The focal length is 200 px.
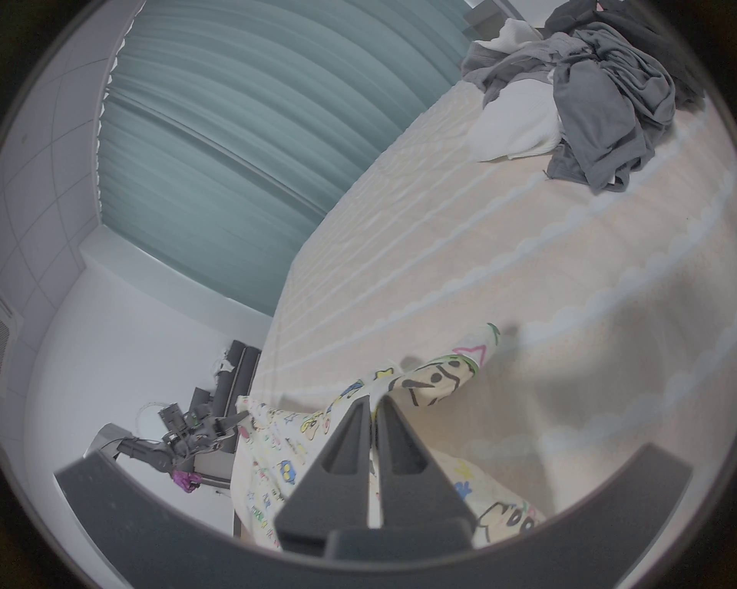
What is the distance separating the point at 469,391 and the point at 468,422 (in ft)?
0.08

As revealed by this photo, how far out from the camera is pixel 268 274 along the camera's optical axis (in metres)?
1.88

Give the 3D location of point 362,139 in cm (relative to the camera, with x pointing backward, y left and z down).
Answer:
(-102.4, 3.3, -94.9)

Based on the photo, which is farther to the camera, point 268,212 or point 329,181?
point 268,212

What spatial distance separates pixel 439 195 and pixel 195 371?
8.548 ft

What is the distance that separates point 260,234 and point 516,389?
6.050 ft

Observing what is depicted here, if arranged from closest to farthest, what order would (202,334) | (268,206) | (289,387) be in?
(289,387) < (268,206) < (202,334)

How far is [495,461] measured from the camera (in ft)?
0.32

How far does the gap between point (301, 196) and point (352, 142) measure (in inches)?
20.65

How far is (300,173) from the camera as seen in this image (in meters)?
1.17

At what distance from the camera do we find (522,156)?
0.18 meters

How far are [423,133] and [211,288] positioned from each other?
2.57 metres

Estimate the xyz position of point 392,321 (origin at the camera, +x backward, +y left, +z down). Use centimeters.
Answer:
(-26.0, -3.3, 3.5)

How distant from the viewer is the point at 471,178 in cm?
25.4

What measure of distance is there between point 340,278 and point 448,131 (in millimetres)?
469

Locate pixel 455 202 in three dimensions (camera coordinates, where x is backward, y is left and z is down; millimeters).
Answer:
(-262, -129, -137)

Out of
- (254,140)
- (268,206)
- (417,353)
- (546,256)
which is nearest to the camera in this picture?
(546,256)

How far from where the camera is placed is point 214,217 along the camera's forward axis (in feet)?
4.48

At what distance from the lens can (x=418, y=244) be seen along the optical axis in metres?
0.29

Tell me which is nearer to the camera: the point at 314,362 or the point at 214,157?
the point at 314,362

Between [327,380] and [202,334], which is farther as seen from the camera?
[202,334]

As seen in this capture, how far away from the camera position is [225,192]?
1214 mm

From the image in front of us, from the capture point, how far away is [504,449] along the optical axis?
0.324 feet
